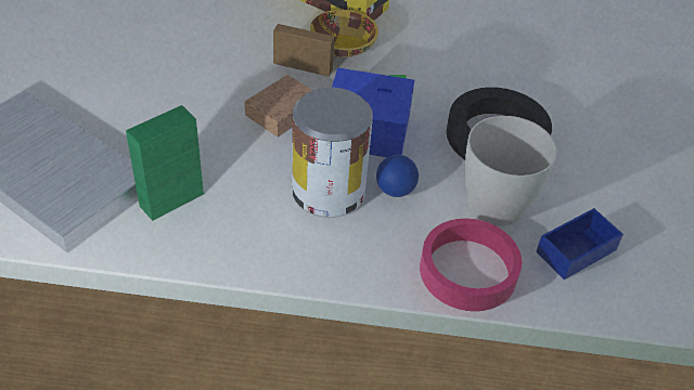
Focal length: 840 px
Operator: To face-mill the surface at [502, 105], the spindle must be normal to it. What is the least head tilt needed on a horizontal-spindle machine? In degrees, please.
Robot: 0 deg.
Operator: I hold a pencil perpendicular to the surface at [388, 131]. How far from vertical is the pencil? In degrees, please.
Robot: 90 deg.
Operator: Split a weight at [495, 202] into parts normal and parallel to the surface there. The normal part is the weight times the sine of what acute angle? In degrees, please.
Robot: 10 deg.
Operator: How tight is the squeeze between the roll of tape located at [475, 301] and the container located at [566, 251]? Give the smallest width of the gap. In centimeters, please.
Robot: 2.8 centimetres.
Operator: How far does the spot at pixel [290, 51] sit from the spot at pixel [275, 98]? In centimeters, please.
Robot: 8.2 centimetres.
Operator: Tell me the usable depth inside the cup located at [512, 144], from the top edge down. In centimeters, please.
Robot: 8.1 centimetres.
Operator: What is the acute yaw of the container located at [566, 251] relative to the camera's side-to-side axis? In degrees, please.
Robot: 33 deg.
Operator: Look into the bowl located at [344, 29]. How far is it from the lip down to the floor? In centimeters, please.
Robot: 2.3 centimetres.
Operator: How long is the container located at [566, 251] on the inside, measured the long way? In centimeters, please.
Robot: 6.5 centimetres.
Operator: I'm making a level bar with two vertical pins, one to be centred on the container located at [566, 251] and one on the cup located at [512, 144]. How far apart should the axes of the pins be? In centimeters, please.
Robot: 9.1 centimetres.
